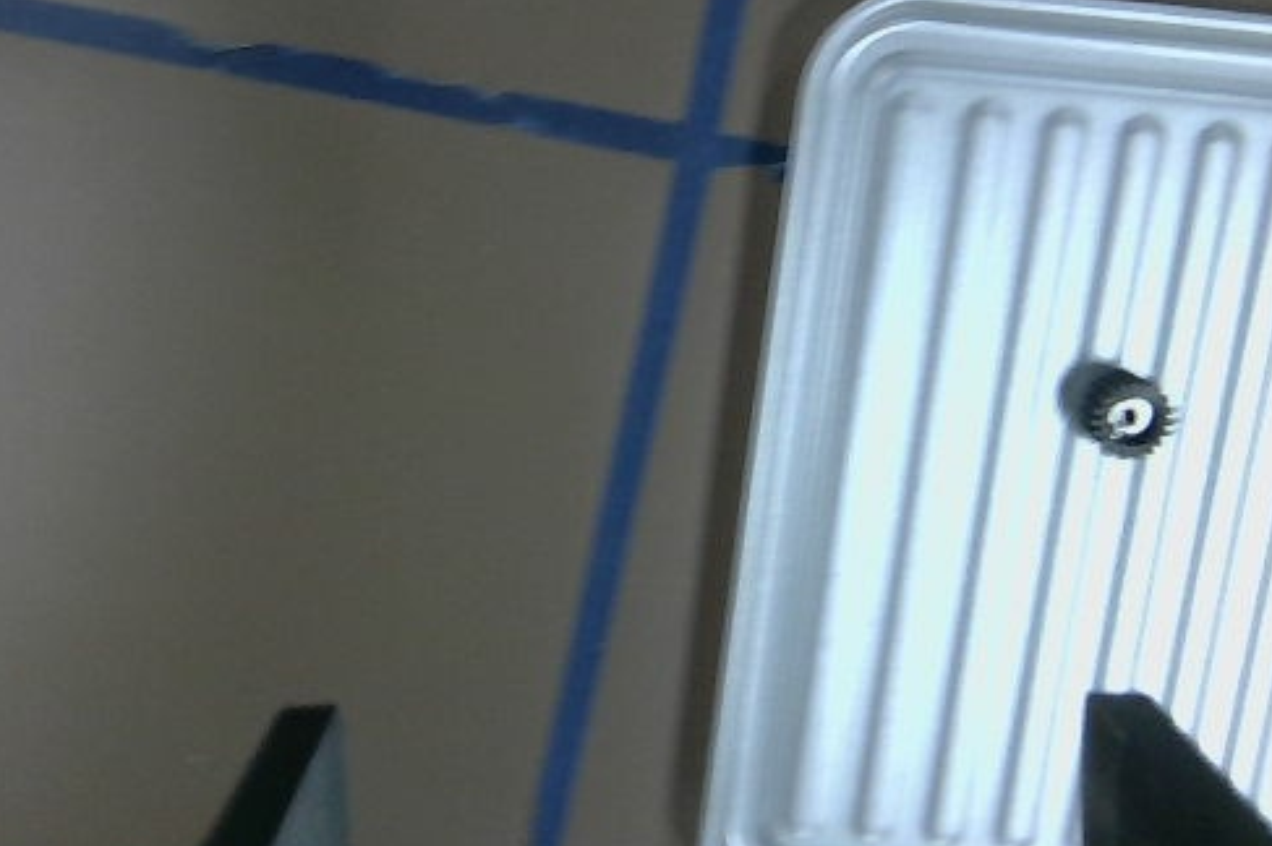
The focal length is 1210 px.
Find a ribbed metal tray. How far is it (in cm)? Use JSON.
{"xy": [1043, 184], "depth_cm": 31.0}
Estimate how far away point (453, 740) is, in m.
0.337
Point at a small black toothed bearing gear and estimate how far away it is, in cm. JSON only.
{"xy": [1124, 411], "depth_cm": 31.3}
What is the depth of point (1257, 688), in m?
0.334
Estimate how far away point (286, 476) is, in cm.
32.4
